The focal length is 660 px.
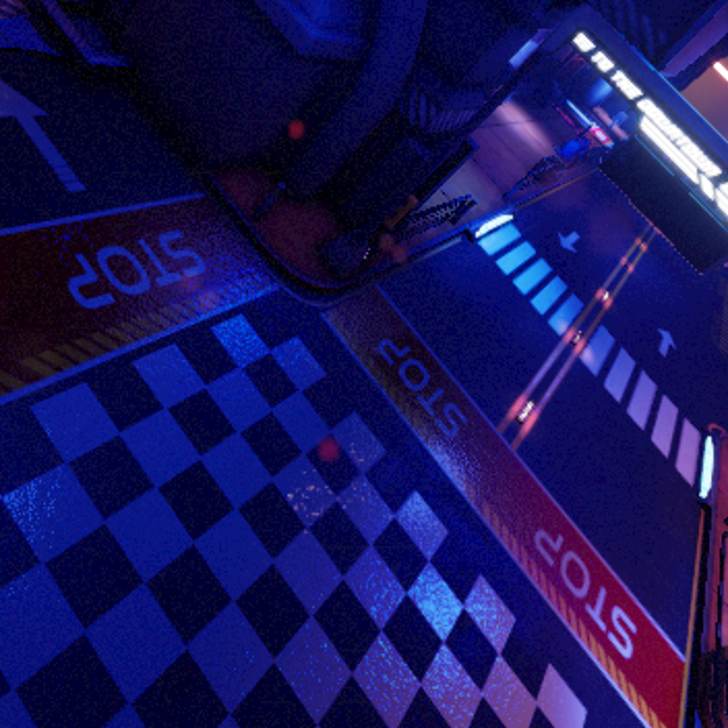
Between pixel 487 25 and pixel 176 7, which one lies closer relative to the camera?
pixel 176 7

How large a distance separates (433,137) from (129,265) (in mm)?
8599

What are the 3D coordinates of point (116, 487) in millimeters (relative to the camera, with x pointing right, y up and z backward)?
(-3348, -1592, -8961)

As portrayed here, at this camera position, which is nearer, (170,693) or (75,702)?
(75,702)

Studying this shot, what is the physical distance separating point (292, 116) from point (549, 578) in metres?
11.1

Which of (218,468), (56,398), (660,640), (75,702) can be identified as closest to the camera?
(75,702)

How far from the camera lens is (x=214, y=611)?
356 inches

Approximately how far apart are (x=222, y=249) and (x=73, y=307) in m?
3.81

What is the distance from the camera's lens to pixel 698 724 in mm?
14487

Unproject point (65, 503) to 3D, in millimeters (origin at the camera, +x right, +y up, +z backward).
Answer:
(-3791, -1704, -8385)

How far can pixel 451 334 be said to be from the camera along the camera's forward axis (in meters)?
17.2

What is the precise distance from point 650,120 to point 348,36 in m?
5.85

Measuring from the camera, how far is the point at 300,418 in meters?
12.0

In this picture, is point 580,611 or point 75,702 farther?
point 580,611

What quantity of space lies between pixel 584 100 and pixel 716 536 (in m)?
40.5

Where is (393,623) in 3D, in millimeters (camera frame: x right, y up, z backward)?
(390, -3876, -10965)

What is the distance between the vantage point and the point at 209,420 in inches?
417

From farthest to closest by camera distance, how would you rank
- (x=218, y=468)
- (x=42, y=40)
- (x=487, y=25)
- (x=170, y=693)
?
(x=487, y=25) > (x=42, y=40) > (x=218, y=468) > (x=170, y=693)

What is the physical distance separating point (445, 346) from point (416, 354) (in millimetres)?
1345

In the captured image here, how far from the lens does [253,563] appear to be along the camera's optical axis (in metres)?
9.80

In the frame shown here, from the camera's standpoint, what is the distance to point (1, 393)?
27.9 ft

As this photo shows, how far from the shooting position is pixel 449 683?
437 inches

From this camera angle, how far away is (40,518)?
26.6 feet
